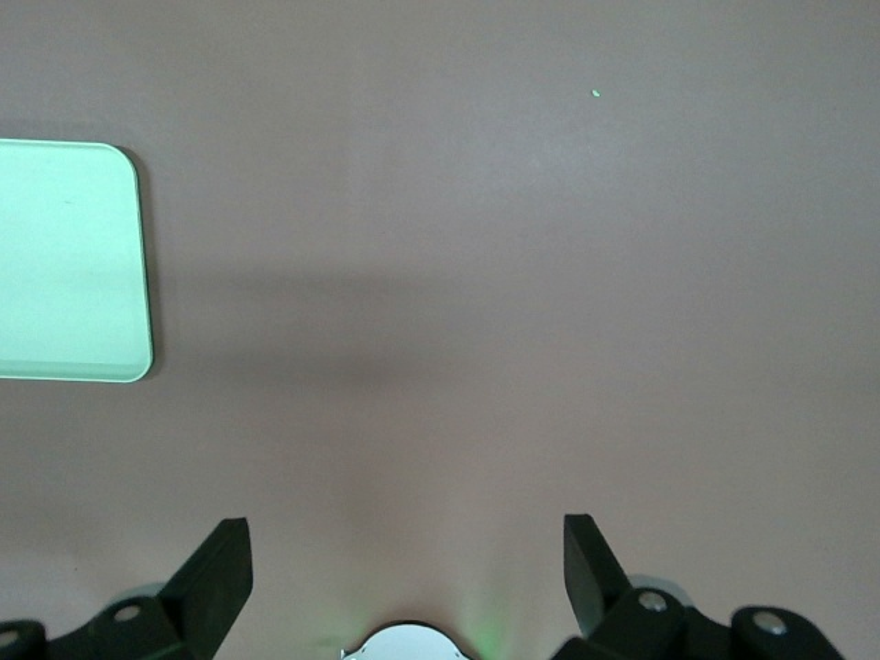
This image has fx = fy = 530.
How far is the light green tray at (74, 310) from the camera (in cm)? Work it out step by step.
Real span ≈ 27.0 cm
Opposite edges: (76, 143), (76, 380)
Span in the image = 380 - 143 = 237 px
Depth = focal length × real span / span in the image = 530 × 27.0 / 237 = 60.4 cm
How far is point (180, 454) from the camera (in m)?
0.65
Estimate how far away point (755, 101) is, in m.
0.54
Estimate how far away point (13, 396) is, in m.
0.64
